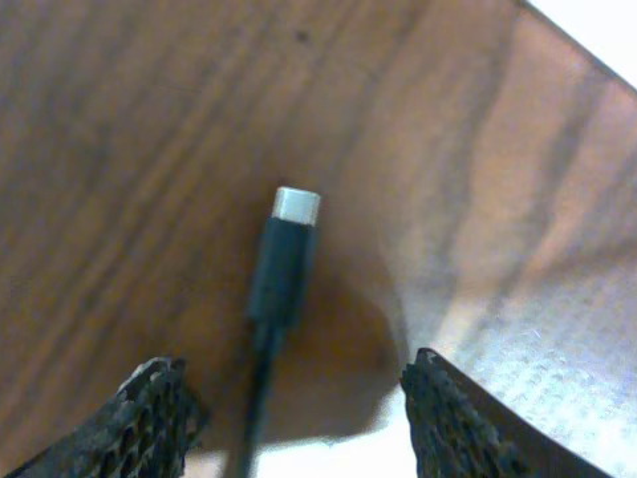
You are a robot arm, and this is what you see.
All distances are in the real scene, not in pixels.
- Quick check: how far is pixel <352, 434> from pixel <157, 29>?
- ~4.2 inches
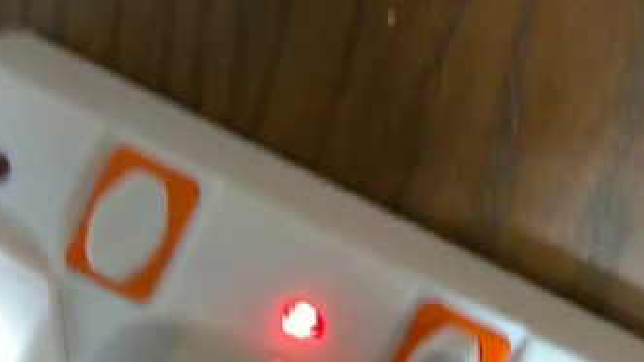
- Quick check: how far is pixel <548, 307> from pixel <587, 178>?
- ~0.9 inches
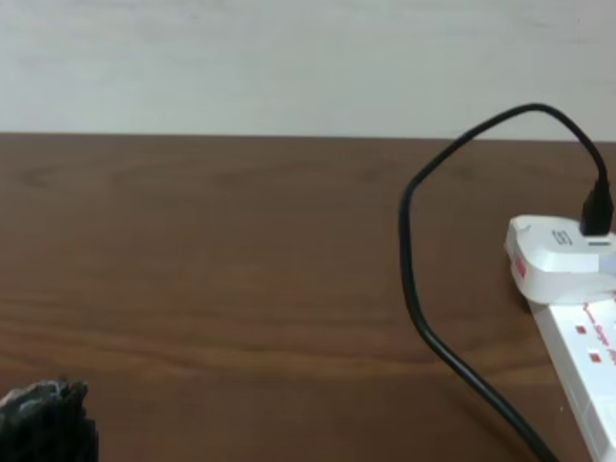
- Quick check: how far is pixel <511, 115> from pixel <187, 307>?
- ~15.1 inches
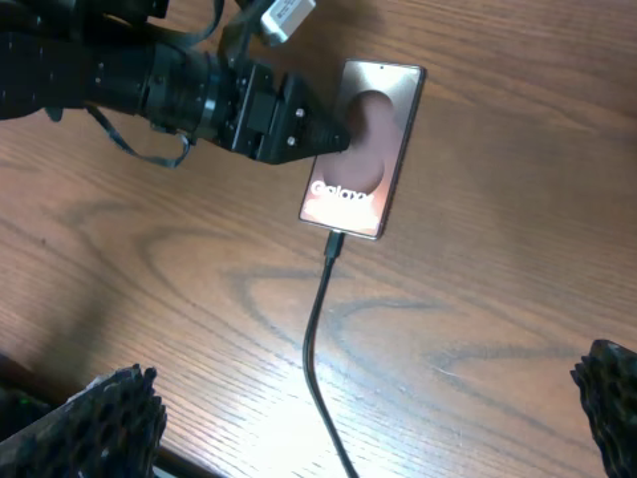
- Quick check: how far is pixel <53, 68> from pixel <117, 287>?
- ~9.9 inches
